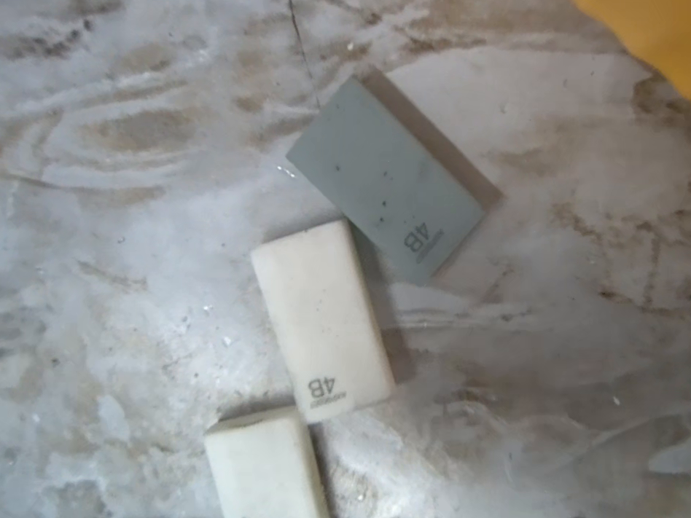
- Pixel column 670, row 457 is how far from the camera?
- Depth: 0.121m.
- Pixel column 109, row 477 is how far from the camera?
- Depth: 0.147m.
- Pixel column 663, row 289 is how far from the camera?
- Depth: 0.117m.
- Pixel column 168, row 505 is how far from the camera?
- Depth: 0.146m.
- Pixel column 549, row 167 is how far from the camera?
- Depth: 0.119m.
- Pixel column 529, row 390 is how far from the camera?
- Depth: 0.125m.
